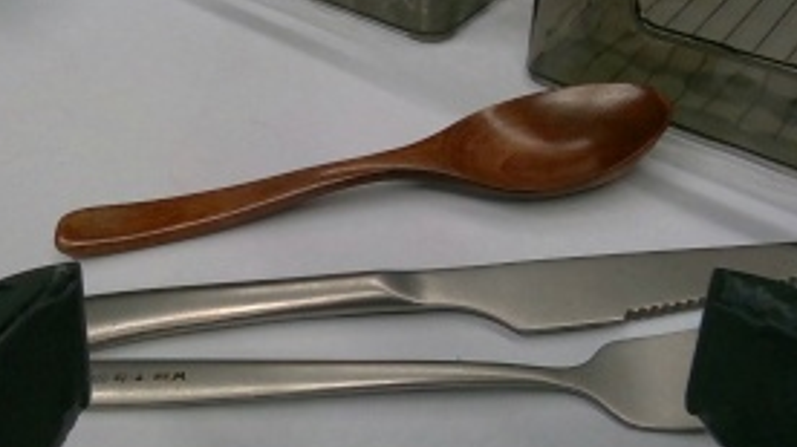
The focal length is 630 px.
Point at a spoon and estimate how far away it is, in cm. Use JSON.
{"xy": [547, 142], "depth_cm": 17.9}
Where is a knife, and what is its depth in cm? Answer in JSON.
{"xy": [593, 289], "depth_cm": 15.6}
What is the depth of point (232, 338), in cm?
16.3
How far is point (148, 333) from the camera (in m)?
0.165
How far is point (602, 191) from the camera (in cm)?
18.0
